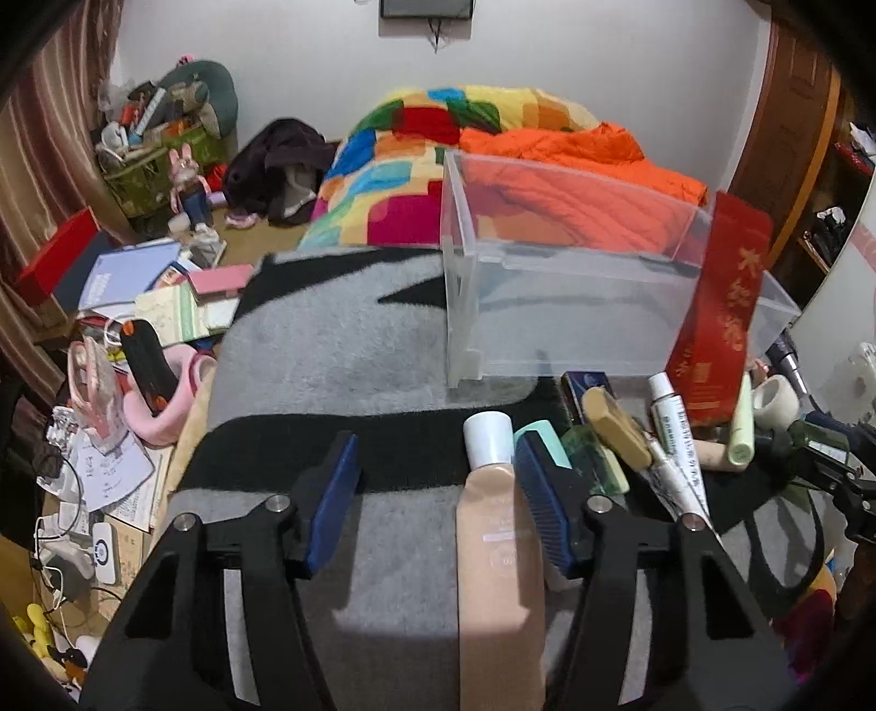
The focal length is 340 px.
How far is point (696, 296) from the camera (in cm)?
12.2
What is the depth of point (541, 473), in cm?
9.1
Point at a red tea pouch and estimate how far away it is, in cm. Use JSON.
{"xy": [707, 361], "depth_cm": 12.6}
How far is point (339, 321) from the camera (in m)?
0.192
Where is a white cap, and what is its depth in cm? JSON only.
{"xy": [488, 433], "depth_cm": 13.1}
